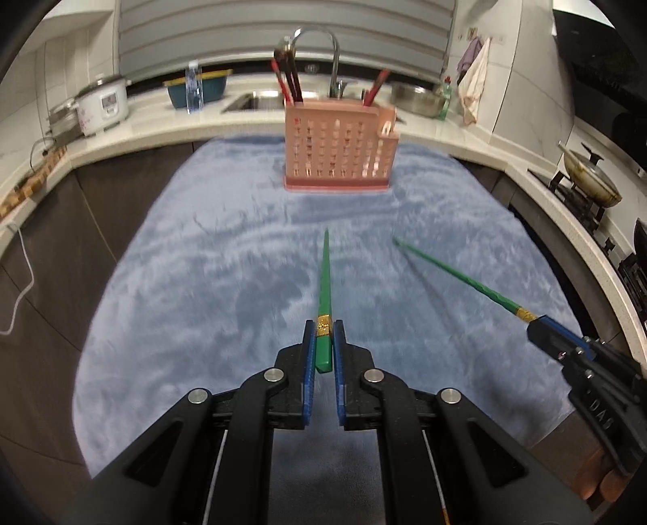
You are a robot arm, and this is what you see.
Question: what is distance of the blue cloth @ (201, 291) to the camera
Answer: 237 millimetres

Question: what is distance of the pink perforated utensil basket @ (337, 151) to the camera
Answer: 356 millimetres

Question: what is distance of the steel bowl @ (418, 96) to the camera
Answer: 781 millimetres

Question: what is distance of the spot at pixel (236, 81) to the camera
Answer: 855 millimetres

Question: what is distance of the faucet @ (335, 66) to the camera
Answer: 771 millimetres

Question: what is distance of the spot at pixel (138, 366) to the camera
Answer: 170 millimetres

